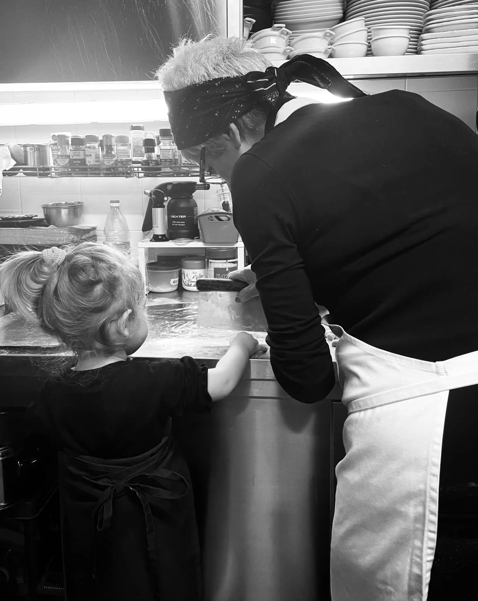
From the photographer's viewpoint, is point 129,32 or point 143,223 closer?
point 129,32

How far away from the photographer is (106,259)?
0.97 m

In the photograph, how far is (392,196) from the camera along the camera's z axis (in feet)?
2.39

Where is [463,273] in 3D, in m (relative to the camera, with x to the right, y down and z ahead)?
(0.33, -0.04, 0.74)

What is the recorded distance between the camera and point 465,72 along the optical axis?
165 cm

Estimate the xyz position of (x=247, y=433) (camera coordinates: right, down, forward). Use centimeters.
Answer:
(2, 31, 118)

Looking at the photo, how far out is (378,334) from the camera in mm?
774

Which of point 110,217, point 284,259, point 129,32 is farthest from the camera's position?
point 110,217

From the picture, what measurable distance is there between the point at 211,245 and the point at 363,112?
3.37ft

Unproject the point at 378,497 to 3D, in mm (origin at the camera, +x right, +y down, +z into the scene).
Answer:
(213, 301, 777)

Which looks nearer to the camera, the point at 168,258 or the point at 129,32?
the point at 129,32

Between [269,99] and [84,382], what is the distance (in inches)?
23.3

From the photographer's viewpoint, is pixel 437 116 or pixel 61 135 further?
pixel 61 135

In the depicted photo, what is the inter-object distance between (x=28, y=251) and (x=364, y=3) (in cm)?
128

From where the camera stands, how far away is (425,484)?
749mm

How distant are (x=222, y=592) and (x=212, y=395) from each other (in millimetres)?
595

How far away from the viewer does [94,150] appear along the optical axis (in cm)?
166

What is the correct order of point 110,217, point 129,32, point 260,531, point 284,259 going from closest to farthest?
point 284,259 → point 260,531 → point 129,32 → point 110,217

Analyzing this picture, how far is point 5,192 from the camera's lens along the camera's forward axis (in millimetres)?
2057

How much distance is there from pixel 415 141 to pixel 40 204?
5.59 ft

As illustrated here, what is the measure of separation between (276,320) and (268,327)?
0.10 ft

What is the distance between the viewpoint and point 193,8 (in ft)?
4.70

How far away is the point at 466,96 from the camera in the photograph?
1.91 meters
